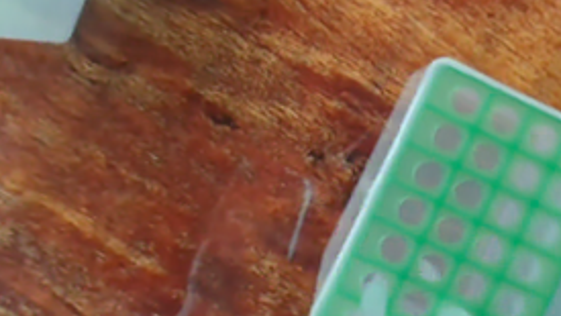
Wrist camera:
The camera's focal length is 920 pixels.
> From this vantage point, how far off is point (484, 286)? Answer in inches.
14.6 in
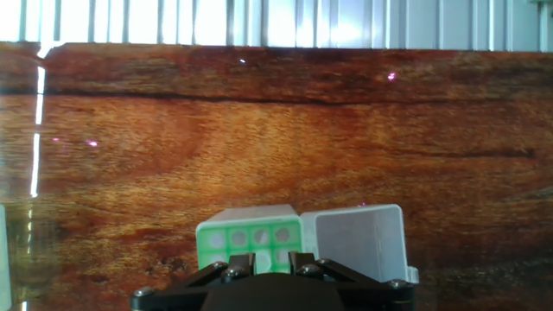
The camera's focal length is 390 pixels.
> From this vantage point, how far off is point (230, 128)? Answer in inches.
17.7 in
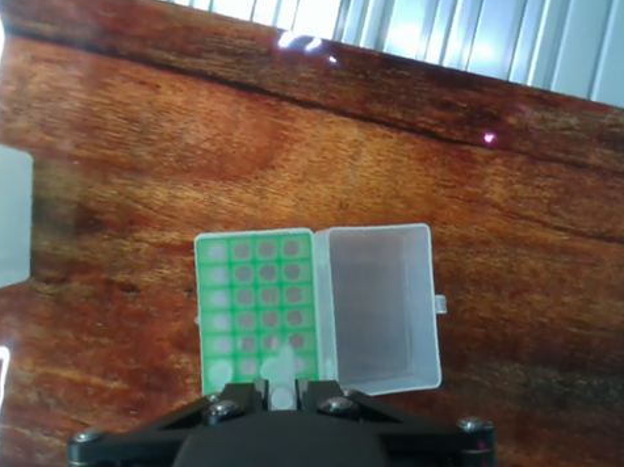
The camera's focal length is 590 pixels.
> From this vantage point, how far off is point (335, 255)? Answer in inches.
21.9 in
